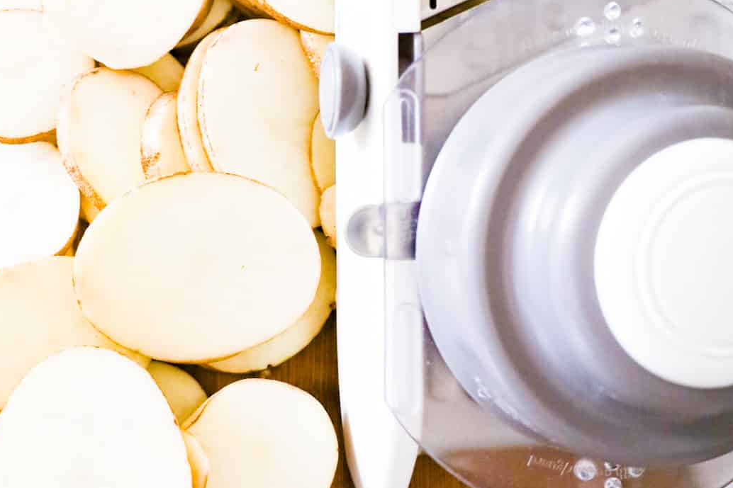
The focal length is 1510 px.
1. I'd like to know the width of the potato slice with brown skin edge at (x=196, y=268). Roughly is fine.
73 mm
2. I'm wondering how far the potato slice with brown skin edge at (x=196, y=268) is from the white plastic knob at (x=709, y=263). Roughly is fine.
175 mm
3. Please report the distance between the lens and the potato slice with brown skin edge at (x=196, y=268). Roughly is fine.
459 mm
